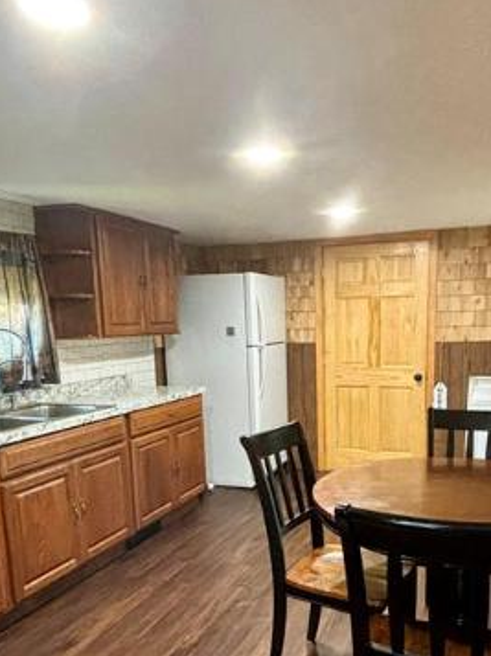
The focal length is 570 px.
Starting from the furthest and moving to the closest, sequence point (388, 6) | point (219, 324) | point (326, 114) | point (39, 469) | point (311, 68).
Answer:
point (219, 324) → point (39, 469) → point (326, 114) → point (311, 68) → point (388, 6)

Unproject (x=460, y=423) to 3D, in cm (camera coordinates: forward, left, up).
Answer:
(265, -106, -48)

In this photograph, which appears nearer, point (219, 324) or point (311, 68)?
point (311, 68)

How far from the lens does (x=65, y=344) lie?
3.94 m

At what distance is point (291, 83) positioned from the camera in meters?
1.91

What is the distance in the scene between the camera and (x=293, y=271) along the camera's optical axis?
5.26 metres

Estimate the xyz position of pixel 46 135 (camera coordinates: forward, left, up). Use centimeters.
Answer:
(250, 74, 71)

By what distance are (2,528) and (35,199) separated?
1955 mm

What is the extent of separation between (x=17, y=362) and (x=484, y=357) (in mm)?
3424

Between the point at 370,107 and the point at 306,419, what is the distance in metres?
3.51

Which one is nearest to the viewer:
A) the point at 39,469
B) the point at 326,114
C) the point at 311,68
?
the point at 311,68

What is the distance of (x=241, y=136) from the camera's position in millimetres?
2453

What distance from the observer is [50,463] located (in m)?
2.93

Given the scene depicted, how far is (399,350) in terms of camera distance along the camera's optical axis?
481 centimetres

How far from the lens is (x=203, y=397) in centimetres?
455

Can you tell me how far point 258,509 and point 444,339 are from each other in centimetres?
208

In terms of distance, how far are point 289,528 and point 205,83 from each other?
5.27 feet

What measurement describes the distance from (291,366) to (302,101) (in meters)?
3.40

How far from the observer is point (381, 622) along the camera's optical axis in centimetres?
165

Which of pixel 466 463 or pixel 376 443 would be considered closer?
pixel 466 463

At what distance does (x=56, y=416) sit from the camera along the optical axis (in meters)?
3.52

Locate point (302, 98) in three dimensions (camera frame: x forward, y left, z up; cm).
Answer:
(203, -21, 73)

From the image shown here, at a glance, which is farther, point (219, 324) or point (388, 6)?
point (219, 324)
